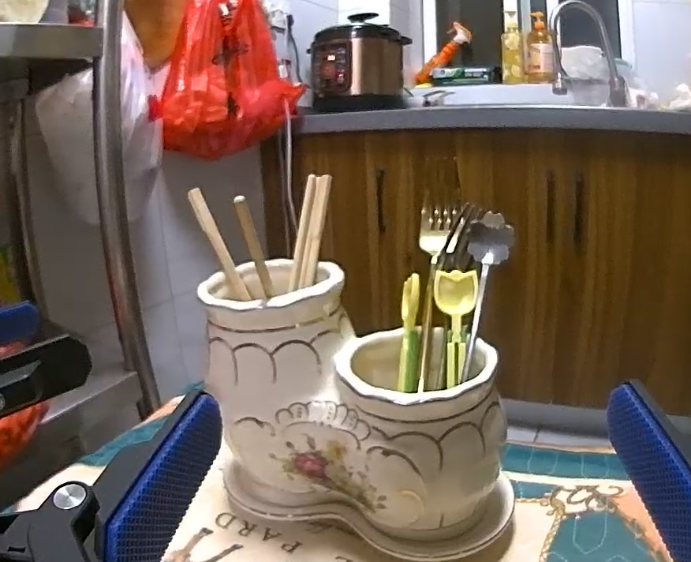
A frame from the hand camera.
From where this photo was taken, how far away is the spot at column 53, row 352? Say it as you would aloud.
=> fourteen centimetres
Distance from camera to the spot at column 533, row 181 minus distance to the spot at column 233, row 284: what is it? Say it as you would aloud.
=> sixty-seven centimetres
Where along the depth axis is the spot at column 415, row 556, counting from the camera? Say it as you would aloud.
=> twenty-two centimetres
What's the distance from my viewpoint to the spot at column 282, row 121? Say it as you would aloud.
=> one hundred eight centimetres
